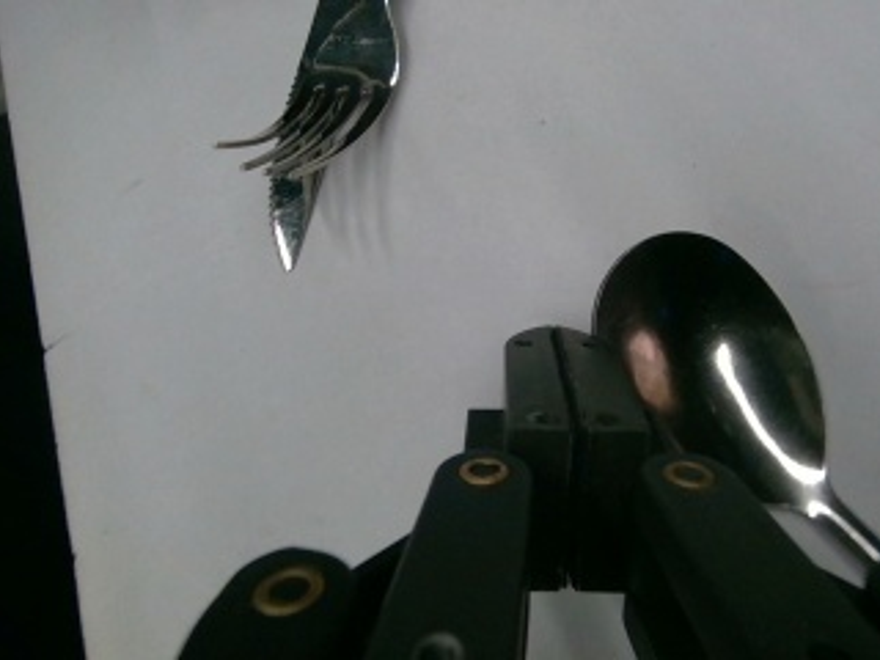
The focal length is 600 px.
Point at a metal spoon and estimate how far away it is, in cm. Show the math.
Position in the image: (691, 317)
Opposite edges: (640, 246), (836, 536)
Apparent size = sqrt((836 - 640)**2 + (536 - 246)**2) = 350 px
Actual size ~ 5.6 cm
Depth = focal length * actual size / apparent size = 600 * 5.6 / 350 = 9.6 cm
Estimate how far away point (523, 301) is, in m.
0.124
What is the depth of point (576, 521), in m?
0.074
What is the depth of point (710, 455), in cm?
8.7
